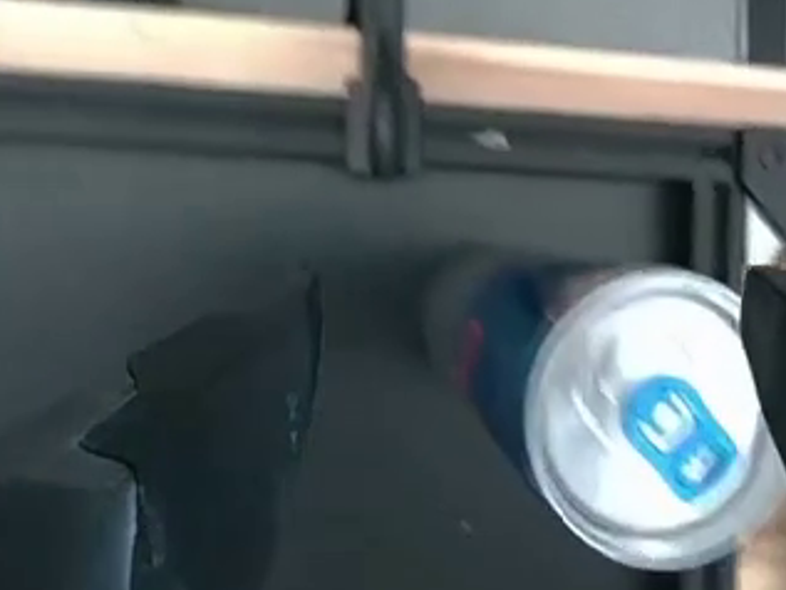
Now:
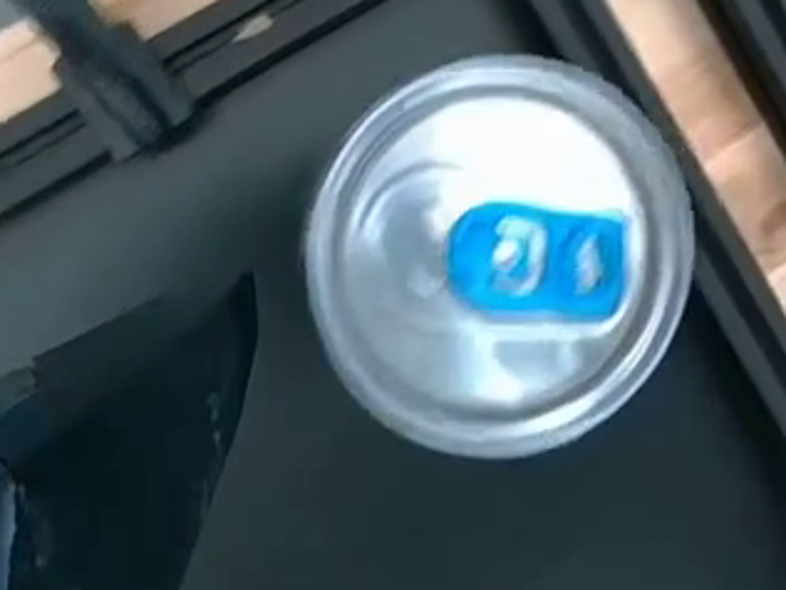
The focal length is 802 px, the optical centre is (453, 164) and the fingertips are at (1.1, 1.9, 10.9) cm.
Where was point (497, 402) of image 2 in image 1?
[599, 514]
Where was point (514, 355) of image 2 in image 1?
[627, 487]
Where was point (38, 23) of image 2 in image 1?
[370, 46]
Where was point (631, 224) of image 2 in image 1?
[743, 458]
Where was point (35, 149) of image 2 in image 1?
[295, 123]
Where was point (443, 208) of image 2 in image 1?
[641, 358]
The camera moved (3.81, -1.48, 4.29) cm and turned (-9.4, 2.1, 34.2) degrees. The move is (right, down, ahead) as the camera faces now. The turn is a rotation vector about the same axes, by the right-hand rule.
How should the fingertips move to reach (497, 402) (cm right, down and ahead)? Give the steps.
Match in image 1: (599, 514)
Lens distortion: small
Without the rotation = (599, 514) rotated by (9.4, -2.1, -34.2) degrees = (690, 248)
Shift in x = 690 - 497 = 193 px
Pixels from centre = 690 - 453 = 237 px
Depth = (focal length * move right - pixels from centre * move ahead) / shift = (802 * 3.81 - 237 * 4.29) / 193 = (3055.62 - 1016.73) / 193 = 2038.89 / 193 = 10.6 cm
Right of the camera = (x - centre x) * depth / focal length = (497 - 453) * 10.6 / 802 = 0.6 cm
Down from the camera = (y - centre y) * depth / focal length = (402 - 164) * 10.6 / 802 = 3.1 cm
From the fingertips = (right, down, depth) - fingertips = (0.6, 3.1, 10.6) - (1.1, 1.9, 10.9) = (-0.5, 1.2, -0.3) cm
Between the fingers? maybe
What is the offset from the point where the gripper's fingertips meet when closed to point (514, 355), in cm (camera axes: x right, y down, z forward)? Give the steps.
Match in image 1: (627, 487)
Lens distortion: small
Without the rotation = (627, 487) rotated by (9.4, -2.1, -34.2) degrees = (699, 212)
Shift in x = 699 - 514 = 185 px
Pixels from centre = 699 - 453 = 246 px
Depth = (focal length * move right - pixels from centre * move ahead) / shift = (802 * 3.81 - 246 * 4.29) / 185 = (3055.62 - 1055.34) / 185 = 2000.28 / 185 = 10.8 cm
Right of the camera = (x - centre x) * depth / focal length = (514 - 453) * 10.8 / 802 = 0.8 cm
Down from the camera = (y - centre y) * depth / focal length = (355 - 164) * 10.8 / 802 = 2.6 cm
From the fingertips = (right, down, depth) - fingertips = (0.8, 2.6, 10.8) - (1.1, 1.9, 10.9) = (-0.3, 0.7, -0.1) cm
Between the fingers? yes
